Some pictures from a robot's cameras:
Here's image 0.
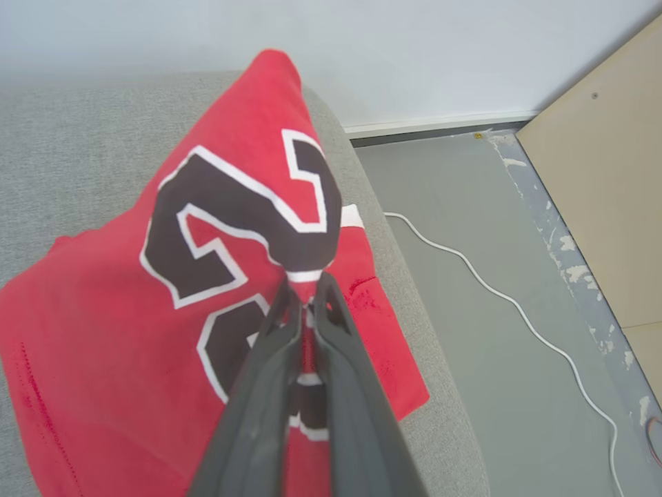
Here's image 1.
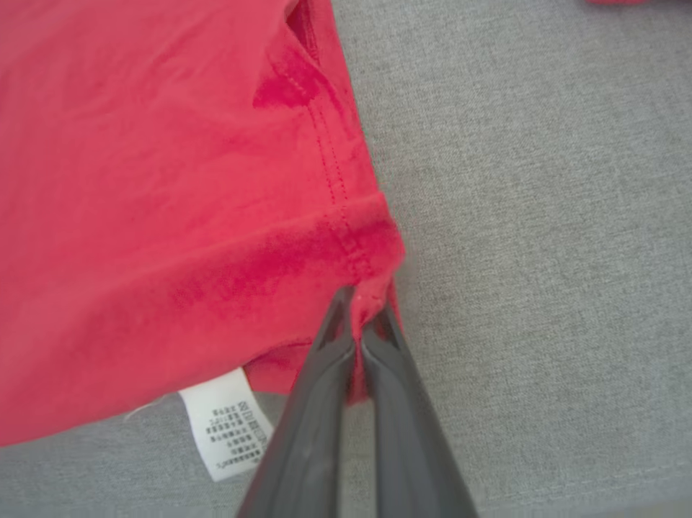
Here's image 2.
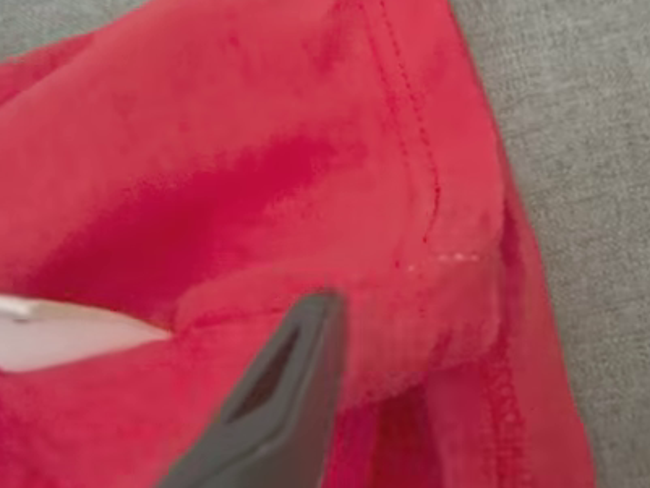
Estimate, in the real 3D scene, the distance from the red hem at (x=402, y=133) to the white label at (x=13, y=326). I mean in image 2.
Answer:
0.075 m
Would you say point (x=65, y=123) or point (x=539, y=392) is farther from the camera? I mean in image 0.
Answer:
point (x=539, y=392)
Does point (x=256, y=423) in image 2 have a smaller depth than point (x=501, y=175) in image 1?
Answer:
yes
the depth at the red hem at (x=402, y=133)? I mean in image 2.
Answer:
0.160 m
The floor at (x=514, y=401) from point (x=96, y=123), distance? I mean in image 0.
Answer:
0.753 m
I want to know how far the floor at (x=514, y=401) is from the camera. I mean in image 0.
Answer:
0.628 m
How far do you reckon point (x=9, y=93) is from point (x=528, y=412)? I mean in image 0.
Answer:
0.851 m
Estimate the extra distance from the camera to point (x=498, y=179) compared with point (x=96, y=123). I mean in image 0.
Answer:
0.610 m
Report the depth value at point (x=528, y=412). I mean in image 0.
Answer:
0.627 m
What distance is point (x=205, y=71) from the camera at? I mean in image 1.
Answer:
0.181 m
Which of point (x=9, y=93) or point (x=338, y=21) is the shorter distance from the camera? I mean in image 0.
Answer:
point (x=9, y=93)
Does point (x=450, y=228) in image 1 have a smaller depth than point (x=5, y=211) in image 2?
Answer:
yes
